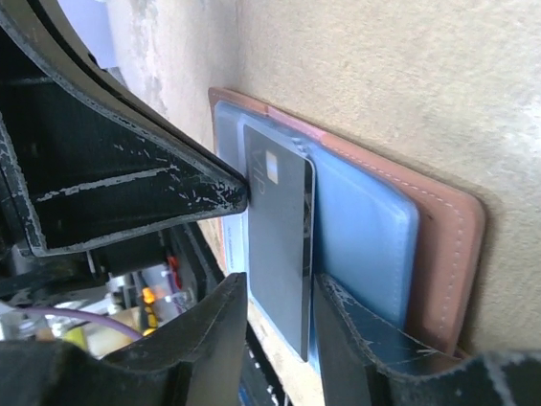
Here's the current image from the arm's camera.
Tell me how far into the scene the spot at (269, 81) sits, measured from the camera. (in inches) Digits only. 6.3
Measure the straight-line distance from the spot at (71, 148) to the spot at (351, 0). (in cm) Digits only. 10.9
